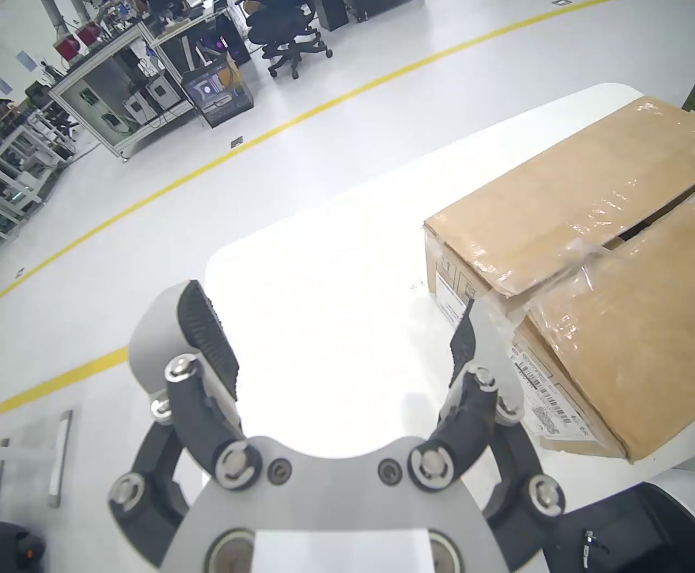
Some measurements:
does the point at 303,8 exceed 1 m in distance from the camera
Return a boolean.
true

Between the point at 120,128 and the point at 315,283, which is further from where the shot was taken?
the point at 120,128

Need the camera-distance difference: the point at 400,112 minus the point at 431,238. Measure in metres. No need to be exact.
1.4 m

dist the point at 431,238 to the point at 400,112, in metres? No need to be exact.
1.8 m

Is the point at 69,223 located more distant from the camera compared to the point at 132,444? Return a boolean.
true

Straight-line distance, the point at 132,444 to the point at 315,283, in metres? No need to be exact.
1.3 m

